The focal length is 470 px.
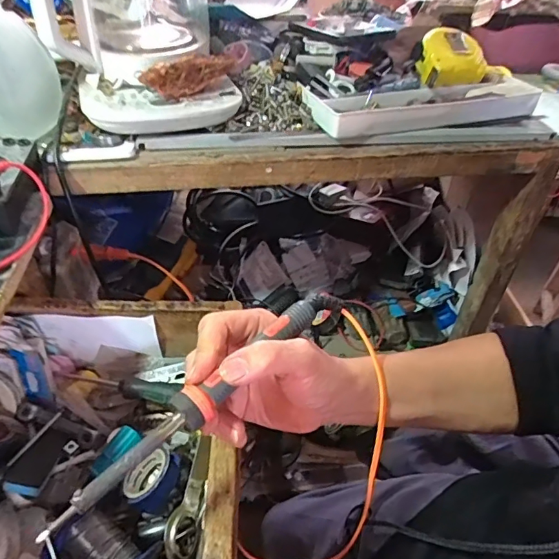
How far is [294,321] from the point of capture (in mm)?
336

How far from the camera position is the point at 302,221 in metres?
0.842

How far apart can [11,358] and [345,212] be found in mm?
552

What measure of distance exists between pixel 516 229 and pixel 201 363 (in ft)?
1.544

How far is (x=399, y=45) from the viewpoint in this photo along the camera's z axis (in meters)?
0.582

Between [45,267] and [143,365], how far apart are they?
0.519ft

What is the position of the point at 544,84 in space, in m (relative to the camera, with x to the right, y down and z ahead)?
(1.205, -0.885, 2.132)

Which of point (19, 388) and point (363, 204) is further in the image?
point (363, 204)

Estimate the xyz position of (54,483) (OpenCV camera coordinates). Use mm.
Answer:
(-207, 188, 432)

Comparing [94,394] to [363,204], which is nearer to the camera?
[94,394]

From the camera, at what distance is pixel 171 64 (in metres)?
0.476

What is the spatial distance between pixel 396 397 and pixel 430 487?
21.5 cm

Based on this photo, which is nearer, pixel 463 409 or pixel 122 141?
pixel 463 409

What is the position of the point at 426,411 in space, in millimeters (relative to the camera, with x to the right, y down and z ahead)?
(122, 110, 389)

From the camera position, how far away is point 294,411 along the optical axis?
1.167 ft

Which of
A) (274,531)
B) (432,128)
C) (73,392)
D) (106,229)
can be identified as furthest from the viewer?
(106,229)

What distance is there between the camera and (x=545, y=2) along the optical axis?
6.845 feet

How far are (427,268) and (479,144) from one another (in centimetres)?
28.3

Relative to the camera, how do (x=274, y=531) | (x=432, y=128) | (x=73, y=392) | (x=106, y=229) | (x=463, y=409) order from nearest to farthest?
(x=463, y=409)
(x=73, y=392)
(x=432, y=128)
(x=274, y=531)
(x=106, y=229)

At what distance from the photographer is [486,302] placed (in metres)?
0.674

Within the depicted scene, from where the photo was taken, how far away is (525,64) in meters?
2.106

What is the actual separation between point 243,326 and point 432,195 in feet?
1.908

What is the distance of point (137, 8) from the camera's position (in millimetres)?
615
